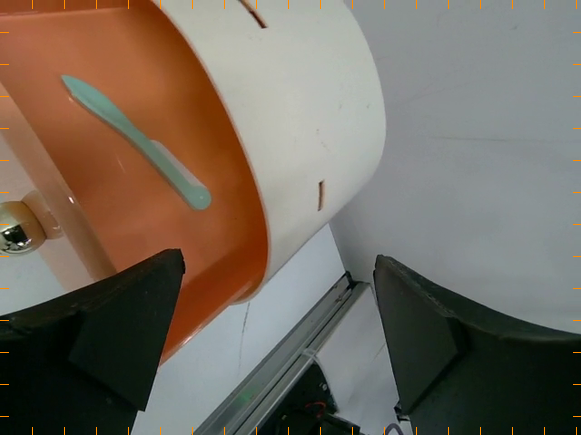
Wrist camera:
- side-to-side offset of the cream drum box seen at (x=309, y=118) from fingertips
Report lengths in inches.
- right 0.6in
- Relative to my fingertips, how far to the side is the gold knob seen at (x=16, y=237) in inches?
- left 4.1in
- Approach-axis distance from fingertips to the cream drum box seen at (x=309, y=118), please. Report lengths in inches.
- 4.0in
